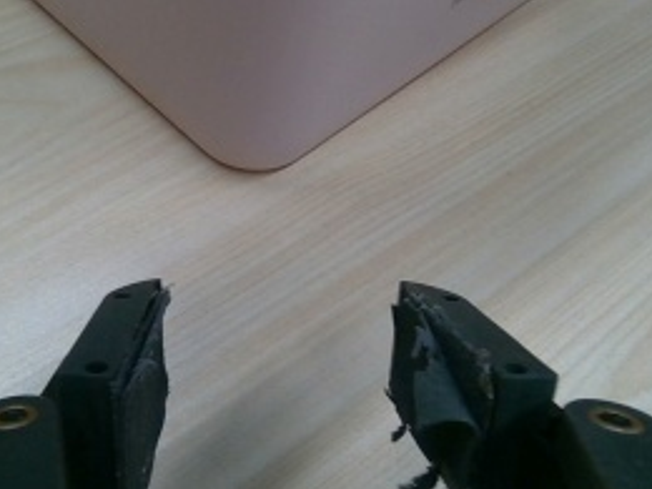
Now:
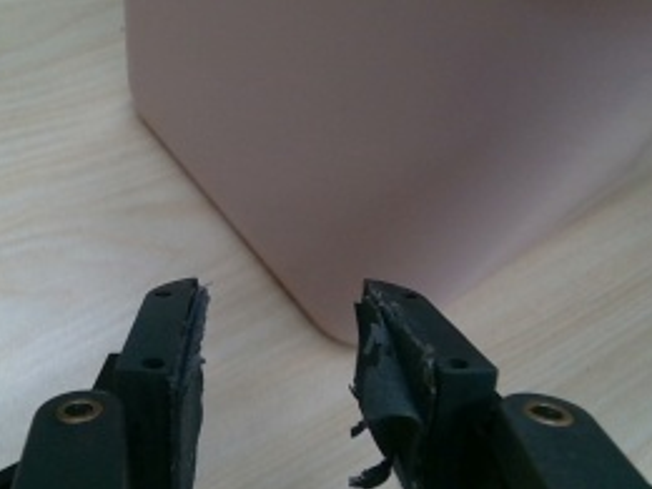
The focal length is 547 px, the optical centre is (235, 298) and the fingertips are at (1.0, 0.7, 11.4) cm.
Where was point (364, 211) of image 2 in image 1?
out of view
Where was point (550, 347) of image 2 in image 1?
[468, 155]
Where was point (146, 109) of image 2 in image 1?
out of view
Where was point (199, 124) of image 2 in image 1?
out of view
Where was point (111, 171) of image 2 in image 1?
out of view
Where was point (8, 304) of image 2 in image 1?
out of view
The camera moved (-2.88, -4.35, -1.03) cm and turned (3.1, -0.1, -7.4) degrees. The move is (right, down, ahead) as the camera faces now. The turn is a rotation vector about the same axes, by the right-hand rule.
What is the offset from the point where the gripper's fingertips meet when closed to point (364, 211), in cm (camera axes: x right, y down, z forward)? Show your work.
Same point in image 1: out of view, so can't triangulate
Estimated depth ~ 12.4 cm
Right of the camera = (x - centre x) * depth / focal length = (364 - 235) * 12.4 / 547 = 2.9 cm
Down from the camera = (y - centre y) * depth / focal length = (211 - 298) * 12.4 / 547 = -2.0 cm
From the fingertips = (right, down, depth) - fingertips = (2.9, -2.0, 12.4) - (1.0, 0.7, 11.4) = (1.9, -2.7, 1.0) cm
Between the fingers? no
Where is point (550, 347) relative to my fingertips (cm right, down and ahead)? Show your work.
Same point in image 1: (468, 155)
Lens distortion: small
Corrected for the turn = (468, 155) rotated by (-3.1, 0.1, 7.4) degrees = (481, 217)
Shift in y = 217 - 347 = -130 px
Pixels from centre = 217 - 298 = -81 px
Depth = (focal length * move down - pixels from centre * move ahead) / shift = (547 * (-4.35) - (-81) * (-1.03)) / (-130) = (-2379.45 - 83.43) / (-130) = -2462.88 / (-130) = 18.9 cm
Right of the camera = (x - centre x) * depth / focal length = (550 - 235) * 18.9 / 547 = 10.9 cm
Down from the camera = (y - centre y) * depth / focal length = (347 - 298) * 18.9 / 547 = 1.7 cm
From the fingertips = (right, down, depth) - fingertips = (10.9, 1.7, 18.9) - (1.0, 0.7, 11.4) = (9.9, 1.0, 7.5) cm
Between the fingers? no
